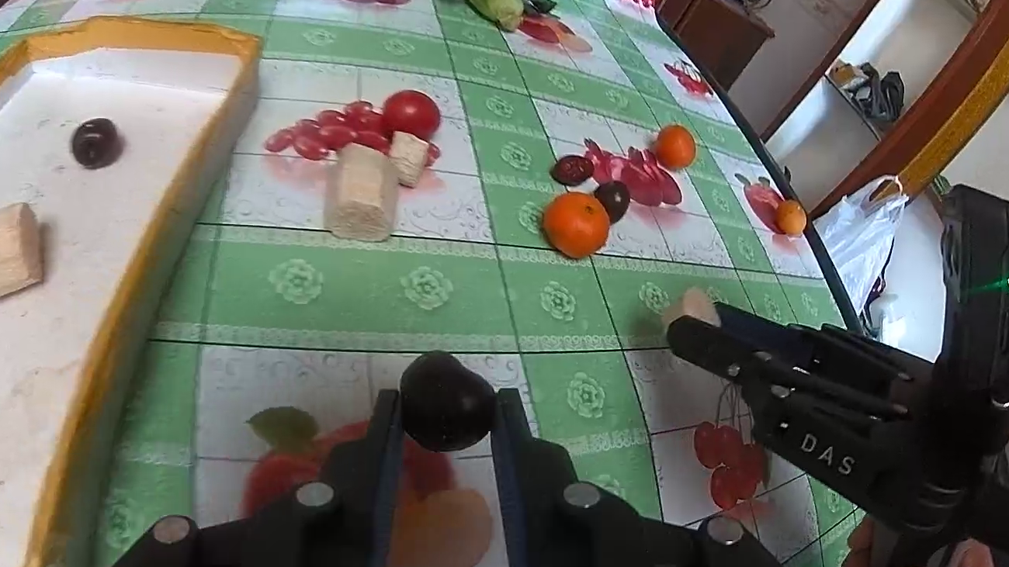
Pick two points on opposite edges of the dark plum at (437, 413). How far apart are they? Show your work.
Physical size: about 2.3 cm
Opposite edges: (416, 442), (470, 370)
Size in the image = sqrt((470 - 416)^2 + (442 - 370)^2) = 90 px
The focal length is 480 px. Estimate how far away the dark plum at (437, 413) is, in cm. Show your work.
Distance from the camera = focal length * physical size / size in the image = 480 * 2.3 / 90 = 12.3 cm
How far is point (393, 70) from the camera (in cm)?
29.8
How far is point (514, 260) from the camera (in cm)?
23.8
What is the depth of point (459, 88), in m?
0.308
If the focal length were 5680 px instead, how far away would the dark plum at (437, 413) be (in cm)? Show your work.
Distance from the camera = focal length * physical size / size in the image = 5680 * 2.3 / 90 = 145.2 cm
